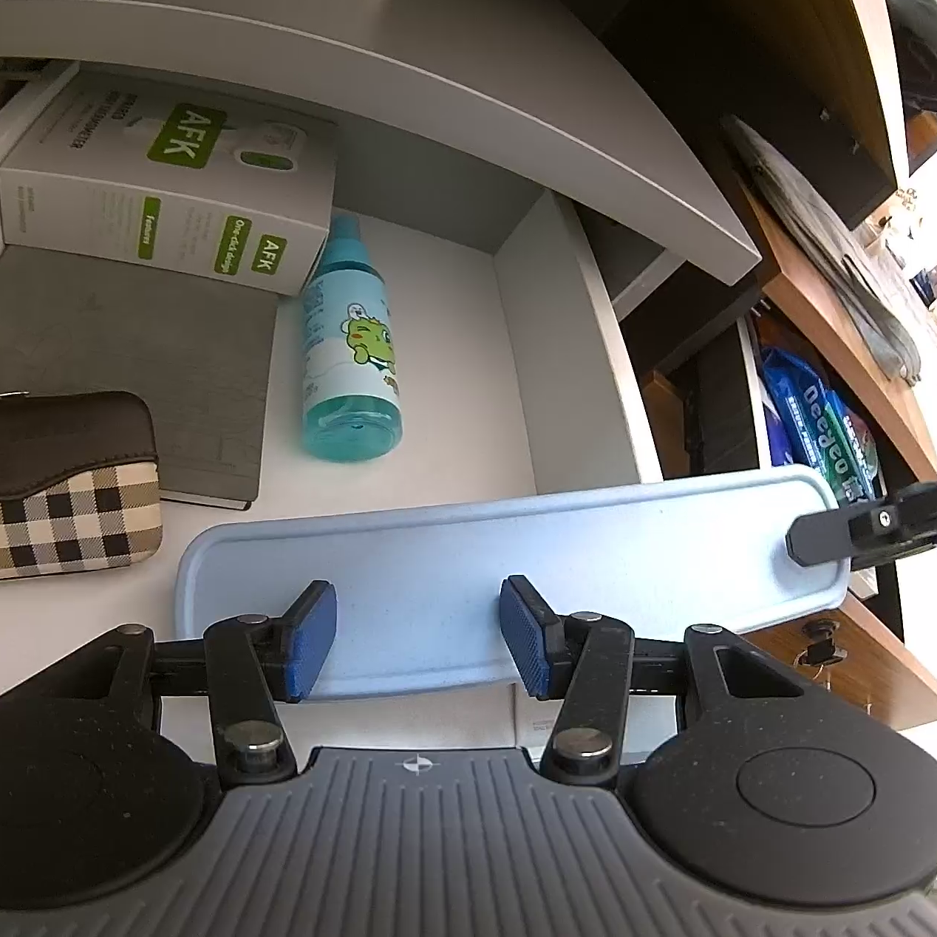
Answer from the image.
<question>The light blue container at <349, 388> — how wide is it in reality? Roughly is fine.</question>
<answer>Roughly 0.04 m</answer>
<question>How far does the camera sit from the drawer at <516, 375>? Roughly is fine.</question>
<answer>Roughly 0.32 m</answer>
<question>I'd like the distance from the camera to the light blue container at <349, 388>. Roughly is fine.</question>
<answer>Roughly 0.22 m</answer>
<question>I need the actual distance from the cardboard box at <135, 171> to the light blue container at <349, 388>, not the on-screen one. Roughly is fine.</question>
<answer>Roughly 0.13 m</answer>
